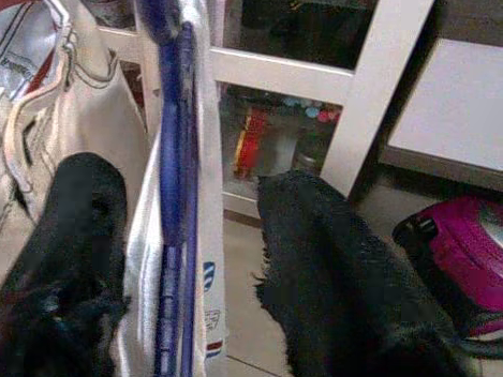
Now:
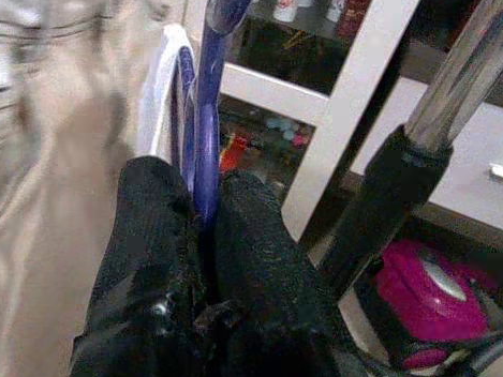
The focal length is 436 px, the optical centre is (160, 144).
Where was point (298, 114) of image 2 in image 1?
[319, 94]
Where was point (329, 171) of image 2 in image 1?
[365, 147]
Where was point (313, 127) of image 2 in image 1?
[339, 106]
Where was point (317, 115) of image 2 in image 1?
[342, 92]
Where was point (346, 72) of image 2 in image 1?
[371, 43]
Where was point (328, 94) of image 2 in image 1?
[352, 70]
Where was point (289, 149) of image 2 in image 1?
[313, 127]
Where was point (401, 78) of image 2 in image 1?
[441, 40]
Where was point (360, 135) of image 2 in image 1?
[396, 105]
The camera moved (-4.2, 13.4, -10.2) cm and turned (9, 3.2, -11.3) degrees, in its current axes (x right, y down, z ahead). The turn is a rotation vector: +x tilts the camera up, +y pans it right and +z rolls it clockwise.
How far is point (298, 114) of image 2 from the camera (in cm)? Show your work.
In image 1: (319, 94)
Lens distortion: small
Without the rotation = (319, 94) rotated by (-9, -3.2, 11.3) degrees = (292, 192)
Parallax in y = 192 - 114 = 78 px
Pixels from centre = 192 - 144 = 48 px
Depth = (focal length * move down - pixels from centre * move ahead) / parallax = (436 * 13.4 - 48 * (-10.2)) / 78 = (5842.4 - (-489.6)) / 78 = 6332 / 78 = 81.2 cm
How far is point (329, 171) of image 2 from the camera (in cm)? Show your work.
In image 1: (365, 147)
Lens distortion: small
Without the rotation = (365, 147) rotated by (-9, -3.2, 11.3) degrees = (329, 253)
Parallax in y = 253 - 171 = 82 px
Pixels from centre = 253 - 144 = 109 px
Depth = (focal length * move down - pixels from centre * move ahead) / parallax = (436 * 13.4 - 109 * (-10.2)) / 82 = (5842.4 - (-1111.8)) / 82 = 6954.2 / 82 = 84.8 cm
